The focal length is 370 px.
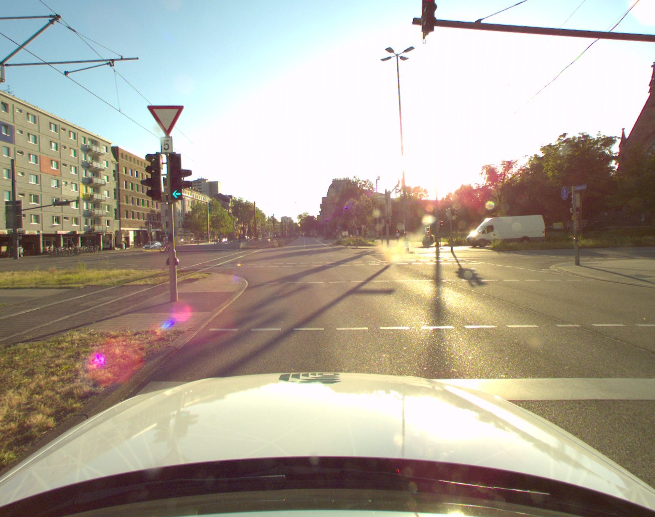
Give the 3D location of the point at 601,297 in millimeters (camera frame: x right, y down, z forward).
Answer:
(6194, 856, 8953)

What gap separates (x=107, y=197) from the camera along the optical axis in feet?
221

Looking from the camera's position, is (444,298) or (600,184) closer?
(444,298)

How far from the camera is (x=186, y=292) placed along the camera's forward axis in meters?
9.98

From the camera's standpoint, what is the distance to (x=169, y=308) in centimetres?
783

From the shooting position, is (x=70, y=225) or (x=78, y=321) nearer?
(x=78, y=321)

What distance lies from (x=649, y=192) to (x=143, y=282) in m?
53.2

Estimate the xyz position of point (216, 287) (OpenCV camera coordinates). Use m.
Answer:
(-3.35, 0.84, 10.89)

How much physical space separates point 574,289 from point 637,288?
5.75 feet

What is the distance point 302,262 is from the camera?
2041cm

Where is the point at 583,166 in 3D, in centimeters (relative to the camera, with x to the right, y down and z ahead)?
(2828, -1025, 4266)

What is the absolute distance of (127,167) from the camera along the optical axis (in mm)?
75222

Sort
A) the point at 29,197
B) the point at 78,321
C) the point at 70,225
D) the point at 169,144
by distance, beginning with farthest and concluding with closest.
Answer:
the point at 70,225, the point at 29,197, the point at 169,144, the point at 78,321

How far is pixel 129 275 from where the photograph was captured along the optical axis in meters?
14.8

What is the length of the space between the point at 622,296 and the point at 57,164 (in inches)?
2649

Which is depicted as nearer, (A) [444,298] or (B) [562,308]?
(B) [562,308]

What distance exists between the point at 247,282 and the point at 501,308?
747 cm

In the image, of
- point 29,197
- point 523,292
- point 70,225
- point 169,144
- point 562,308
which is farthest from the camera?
point 70,225

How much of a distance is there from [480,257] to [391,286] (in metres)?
12.6

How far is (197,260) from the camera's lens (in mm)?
24498

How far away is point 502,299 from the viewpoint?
28.6ft

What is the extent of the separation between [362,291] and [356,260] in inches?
446

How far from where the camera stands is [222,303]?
8266 mm
